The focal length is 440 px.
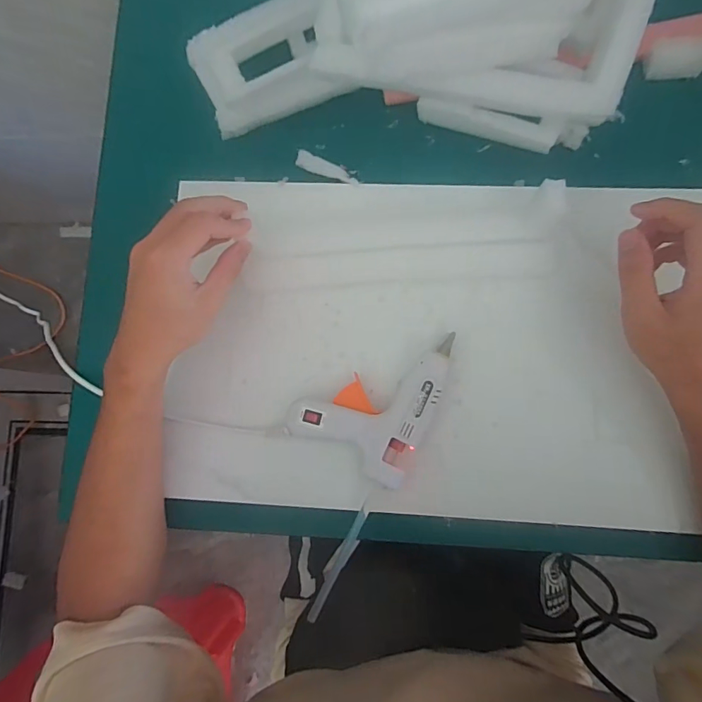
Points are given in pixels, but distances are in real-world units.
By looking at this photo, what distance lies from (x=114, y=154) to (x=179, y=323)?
0.236m

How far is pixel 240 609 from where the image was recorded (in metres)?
1.070

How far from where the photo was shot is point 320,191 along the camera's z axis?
41.2cm

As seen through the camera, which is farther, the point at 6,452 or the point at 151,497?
the point at 6,452

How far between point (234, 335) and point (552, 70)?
0.352 m

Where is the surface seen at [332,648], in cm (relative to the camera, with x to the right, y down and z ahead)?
(-1.8, 29.8, 43.3)

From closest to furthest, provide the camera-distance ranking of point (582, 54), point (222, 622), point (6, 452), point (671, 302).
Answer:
point (671, 302) → point (582, 54) → point (222, 622) → point (6, 452)

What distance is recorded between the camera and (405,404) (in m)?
0.365

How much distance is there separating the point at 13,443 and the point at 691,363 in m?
1.513

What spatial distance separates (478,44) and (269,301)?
0.860 ft

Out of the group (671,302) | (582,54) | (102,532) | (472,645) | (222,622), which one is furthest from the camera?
(222,622)

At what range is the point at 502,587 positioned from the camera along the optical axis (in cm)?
45.9

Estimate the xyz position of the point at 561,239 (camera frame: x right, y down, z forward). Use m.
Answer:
(0.182, -0.096, 0.376)

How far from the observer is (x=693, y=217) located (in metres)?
0.271

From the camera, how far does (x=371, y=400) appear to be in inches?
14.78

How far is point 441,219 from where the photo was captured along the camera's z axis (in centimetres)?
38.8

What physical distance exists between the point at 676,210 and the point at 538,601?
1.311ft

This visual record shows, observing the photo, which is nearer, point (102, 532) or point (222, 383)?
point (102, 532)

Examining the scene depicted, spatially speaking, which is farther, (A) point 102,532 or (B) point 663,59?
(B) point 663,59

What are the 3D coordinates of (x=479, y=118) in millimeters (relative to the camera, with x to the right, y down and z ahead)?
(114, -206, 389)

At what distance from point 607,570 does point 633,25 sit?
1.144m

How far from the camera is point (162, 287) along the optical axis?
31.3cm

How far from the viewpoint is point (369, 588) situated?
17.53 inches
